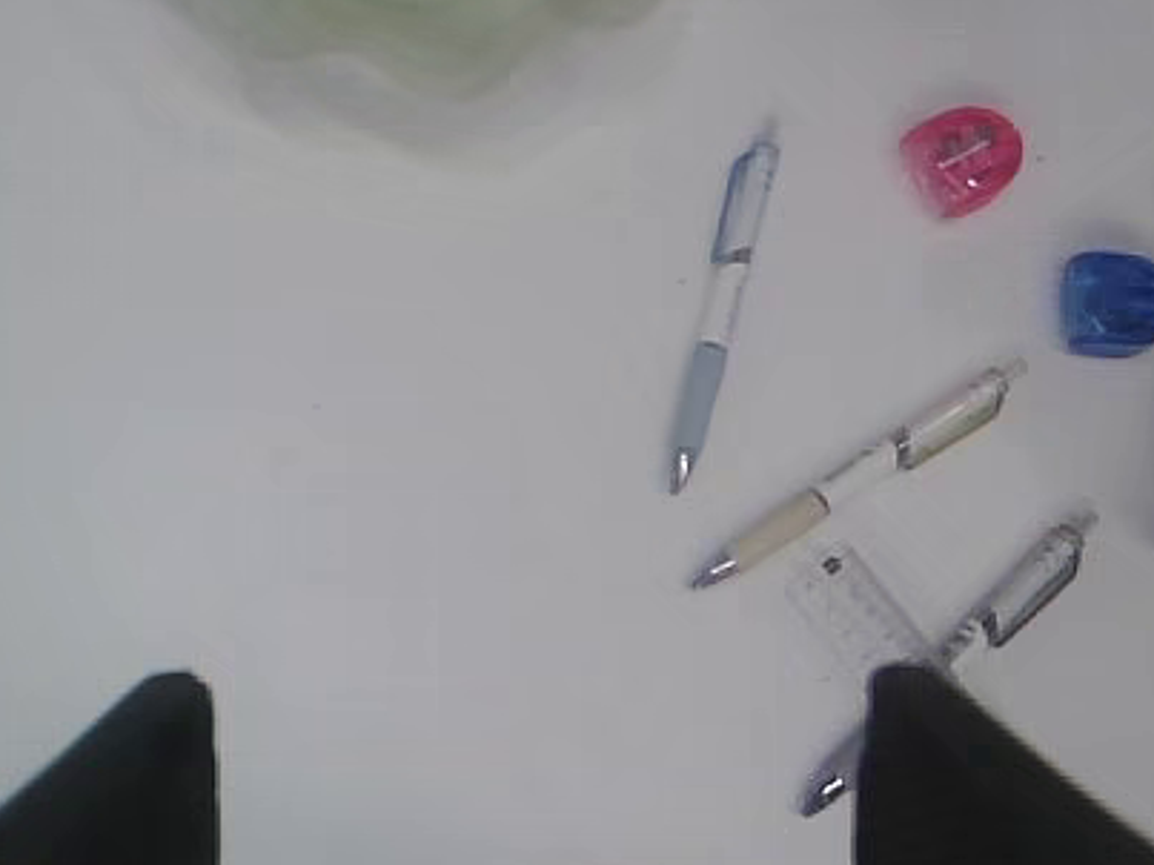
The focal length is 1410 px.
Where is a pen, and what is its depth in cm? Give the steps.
Position in the image: (977, 405)
Opposite edges: (695, 586), (1015, 379)
Size in pixels = √((1015 - 695)² + (586 - 379)²) = 381 px
Actual size ≈ 13.9 cm
Distance from the camera = focal length × actual size / size in pixels = 1410 × 13.9 / 381 = 51.4 cm
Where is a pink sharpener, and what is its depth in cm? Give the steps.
Position in the image: (963, 153)
Opposite edges: (917, 182), (1017, 132)
Size in pixels = √((1017 - 917)² + (182 - 132)²) = 112 px
Actual size ≈ 4.0 cm
Distance from the camera = focal length × actual size / size in pixels = 1410 × 4.0 / 112 = 50.4 cm
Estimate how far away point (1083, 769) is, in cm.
47.9
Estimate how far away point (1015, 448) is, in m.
0.508
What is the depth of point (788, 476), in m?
0.499
